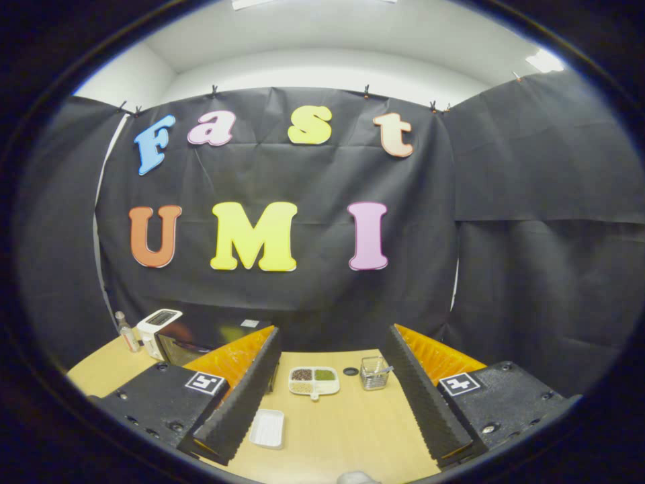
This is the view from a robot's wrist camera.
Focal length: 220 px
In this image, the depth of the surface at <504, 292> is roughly 58 cm.
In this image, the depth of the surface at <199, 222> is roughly 80 cm.
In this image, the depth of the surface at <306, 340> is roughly 82 cm.
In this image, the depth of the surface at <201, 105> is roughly 76 cm.
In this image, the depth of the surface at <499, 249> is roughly 62 cm.
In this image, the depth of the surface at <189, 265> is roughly 78 cm.
